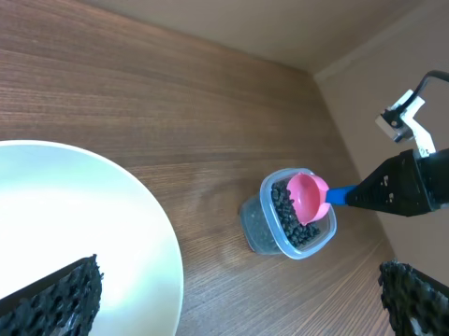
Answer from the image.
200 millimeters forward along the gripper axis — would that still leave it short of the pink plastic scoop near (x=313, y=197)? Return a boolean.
true
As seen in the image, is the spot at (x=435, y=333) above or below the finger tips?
In the image, the spot at (x=435, y=333) is below the finger tips.
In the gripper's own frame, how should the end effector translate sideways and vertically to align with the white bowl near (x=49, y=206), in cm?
To line the gripper up with the white bowl near (x=49, y=206) in its own frame, it should move 15.2 centimeters to the left and 5.5 centimeters down.
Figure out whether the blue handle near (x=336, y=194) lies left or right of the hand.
The answer is right.
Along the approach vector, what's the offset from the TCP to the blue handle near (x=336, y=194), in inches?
Roughly 11.3 inches ahead of the tips.
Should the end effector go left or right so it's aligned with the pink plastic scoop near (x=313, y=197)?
I'd say right.
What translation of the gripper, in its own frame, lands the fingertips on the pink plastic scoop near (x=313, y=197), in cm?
The gripper should go 9.5 centimeters to the right, 16.0 centimeters down and 30.9 centimeters forward.
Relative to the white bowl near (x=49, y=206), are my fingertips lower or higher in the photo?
In the photo, the fingertips appear lower than the white bowl near (x=49, y=206).
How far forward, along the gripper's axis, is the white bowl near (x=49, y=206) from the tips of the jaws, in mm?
About 123 millimeters.
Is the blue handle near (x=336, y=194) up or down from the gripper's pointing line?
In the gripper's own frame, pointing straight at the blue handle near (x=336, y=194) requires the gripper to move down.
